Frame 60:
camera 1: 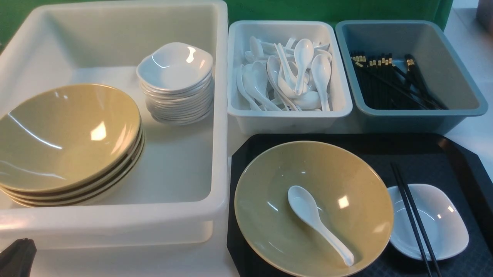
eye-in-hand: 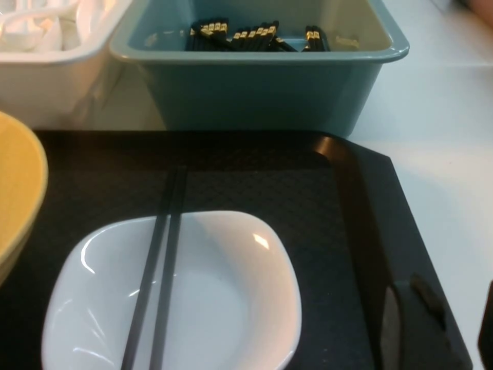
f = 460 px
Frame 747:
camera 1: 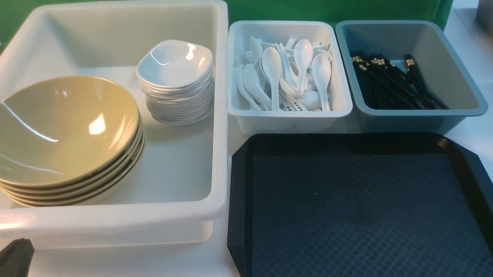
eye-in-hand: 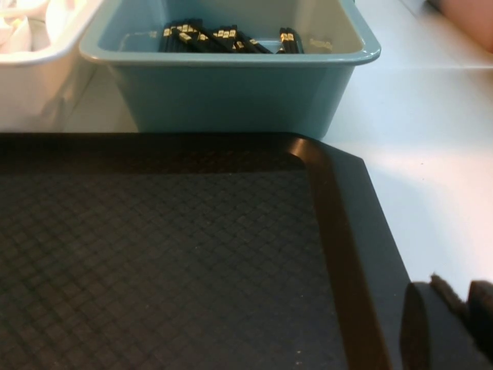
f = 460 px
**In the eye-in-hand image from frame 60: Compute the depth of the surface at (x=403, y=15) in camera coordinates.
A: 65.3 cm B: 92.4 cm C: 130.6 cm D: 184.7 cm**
A

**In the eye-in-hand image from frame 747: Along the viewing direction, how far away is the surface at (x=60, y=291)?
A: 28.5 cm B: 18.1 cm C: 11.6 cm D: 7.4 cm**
A

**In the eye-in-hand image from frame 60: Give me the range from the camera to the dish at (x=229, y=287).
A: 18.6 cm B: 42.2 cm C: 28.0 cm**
C

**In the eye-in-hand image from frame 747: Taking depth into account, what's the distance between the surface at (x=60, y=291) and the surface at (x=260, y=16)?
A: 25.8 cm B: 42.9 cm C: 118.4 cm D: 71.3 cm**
B

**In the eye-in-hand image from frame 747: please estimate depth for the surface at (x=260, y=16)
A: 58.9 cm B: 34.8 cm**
A

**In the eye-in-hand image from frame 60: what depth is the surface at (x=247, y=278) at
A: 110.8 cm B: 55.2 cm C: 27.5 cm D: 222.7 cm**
C

